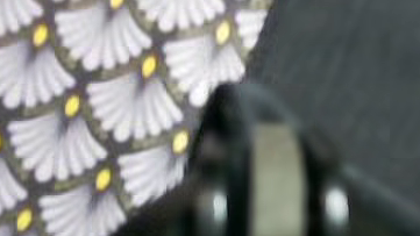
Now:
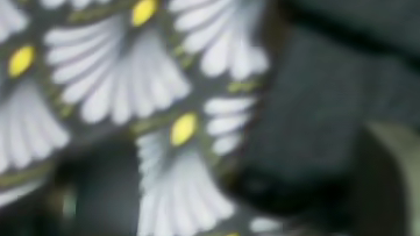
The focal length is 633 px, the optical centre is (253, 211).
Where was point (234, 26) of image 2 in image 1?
out of view
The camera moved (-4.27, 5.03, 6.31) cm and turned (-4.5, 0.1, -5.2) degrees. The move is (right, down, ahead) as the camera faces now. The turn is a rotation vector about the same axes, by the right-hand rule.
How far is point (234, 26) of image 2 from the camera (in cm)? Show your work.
Match in image 1: out of view, so can't triangulate
Depth: about 13.6 cm
